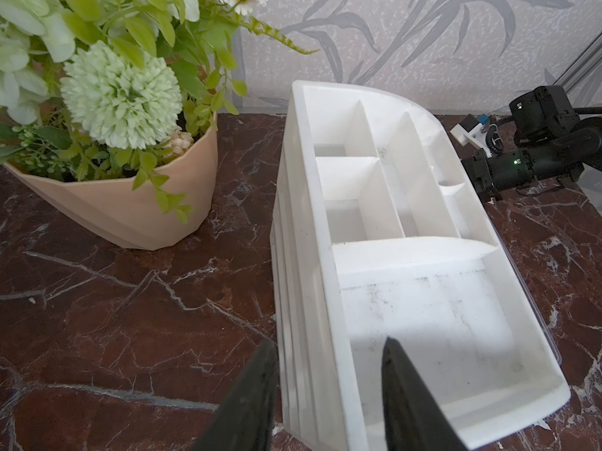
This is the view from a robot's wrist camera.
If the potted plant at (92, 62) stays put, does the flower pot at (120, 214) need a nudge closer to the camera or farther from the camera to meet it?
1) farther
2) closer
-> 2
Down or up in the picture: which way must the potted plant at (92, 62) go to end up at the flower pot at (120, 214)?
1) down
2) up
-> 1
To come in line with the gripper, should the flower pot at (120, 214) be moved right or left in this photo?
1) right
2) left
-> 1
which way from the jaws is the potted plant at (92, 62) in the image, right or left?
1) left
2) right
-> 1
